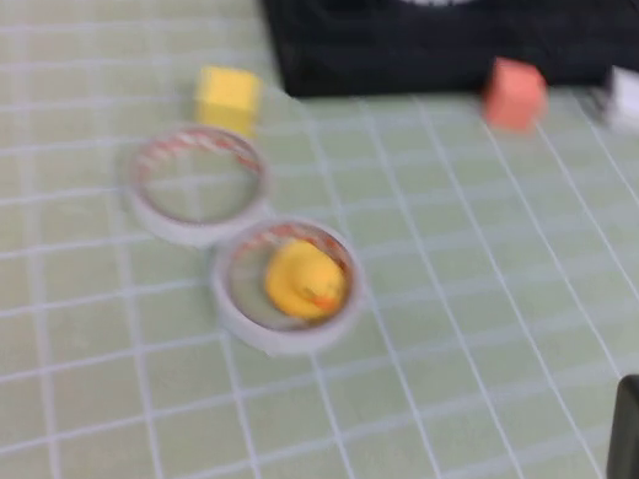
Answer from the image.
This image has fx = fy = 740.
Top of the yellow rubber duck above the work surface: 3.7 cm
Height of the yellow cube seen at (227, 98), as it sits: 3.6 cm
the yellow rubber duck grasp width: 5.2 cm
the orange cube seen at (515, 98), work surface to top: 3.8 cm
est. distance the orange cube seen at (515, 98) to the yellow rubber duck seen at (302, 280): 25.3 cm
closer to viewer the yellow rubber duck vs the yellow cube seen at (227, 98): the yellow rubber duck
